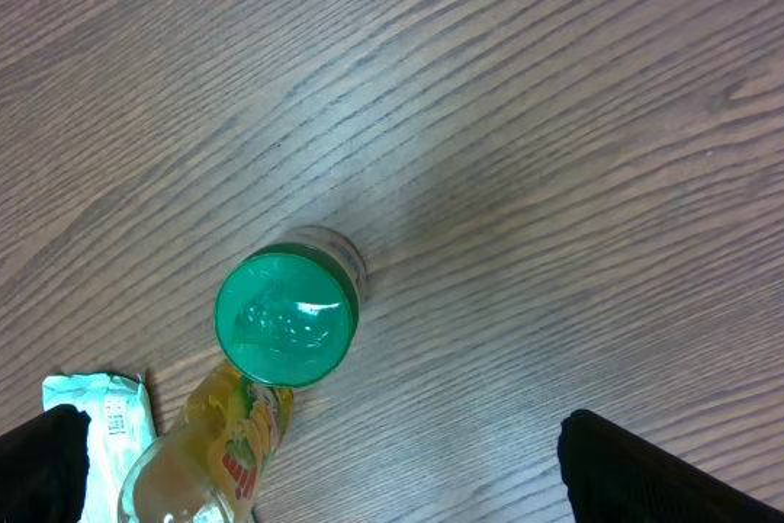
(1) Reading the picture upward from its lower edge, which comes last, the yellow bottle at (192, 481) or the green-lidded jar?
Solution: the green-lidded jar
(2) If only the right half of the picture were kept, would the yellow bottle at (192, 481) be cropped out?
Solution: yes
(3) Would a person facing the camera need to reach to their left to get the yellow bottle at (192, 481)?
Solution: no
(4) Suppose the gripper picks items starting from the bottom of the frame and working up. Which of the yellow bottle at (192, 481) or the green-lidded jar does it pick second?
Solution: the green-lidded jar
